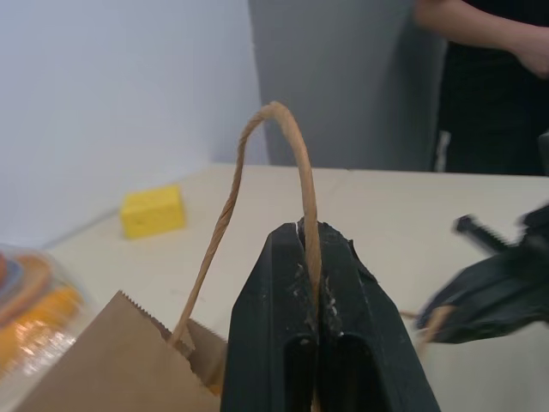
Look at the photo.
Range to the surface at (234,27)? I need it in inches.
33.3 in.
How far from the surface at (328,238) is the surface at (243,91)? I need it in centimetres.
89.7 cm.
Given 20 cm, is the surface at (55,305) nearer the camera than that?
No.
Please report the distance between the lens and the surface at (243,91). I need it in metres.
0.909 m.
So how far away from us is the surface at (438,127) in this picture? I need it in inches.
36.0 in.
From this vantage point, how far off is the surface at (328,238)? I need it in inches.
3.1 in.
